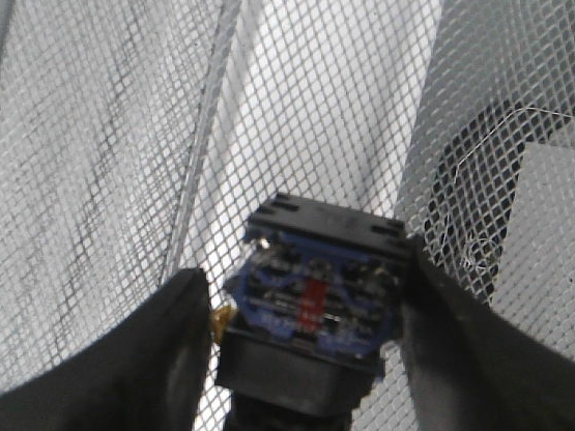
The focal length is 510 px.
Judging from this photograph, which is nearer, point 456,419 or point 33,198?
point 456,419

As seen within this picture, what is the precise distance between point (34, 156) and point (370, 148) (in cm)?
15.8

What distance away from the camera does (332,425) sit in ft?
0.360

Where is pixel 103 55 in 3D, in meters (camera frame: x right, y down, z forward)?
(-0.086, -0.075, 0.238)

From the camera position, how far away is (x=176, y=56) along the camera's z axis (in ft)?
0.785

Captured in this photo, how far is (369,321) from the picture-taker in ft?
0.338

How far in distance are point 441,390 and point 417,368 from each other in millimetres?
13

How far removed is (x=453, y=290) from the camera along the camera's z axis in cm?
9.8

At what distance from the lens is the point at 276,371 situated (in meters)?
0.107

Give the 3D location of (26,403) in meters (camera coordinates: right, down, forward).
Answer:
(-0.032, 0.023, 0.066)

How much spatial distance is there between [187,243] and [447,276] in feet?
0.541

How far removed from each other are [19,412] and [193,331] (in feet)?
0.129

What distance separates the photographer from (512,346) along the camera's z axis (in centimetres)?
7.9

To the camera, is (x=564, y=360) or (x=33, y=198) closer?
(x=564, y=360)

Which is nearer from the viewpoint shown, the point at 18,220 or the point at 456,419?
the point at 456,419

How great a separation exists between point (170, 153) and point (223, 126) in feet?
0.092

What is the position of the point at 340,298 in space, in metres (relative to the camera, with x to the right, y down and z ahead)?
(0.011, 0.017, 0.103)

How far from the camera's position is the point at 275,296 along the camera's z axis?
10.6cm

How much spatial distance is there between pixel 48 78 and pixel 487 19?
0.694ft

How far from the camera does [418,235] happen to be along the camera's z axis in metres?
0.249

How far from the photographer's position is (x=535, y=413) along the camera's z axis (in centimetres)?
6.5
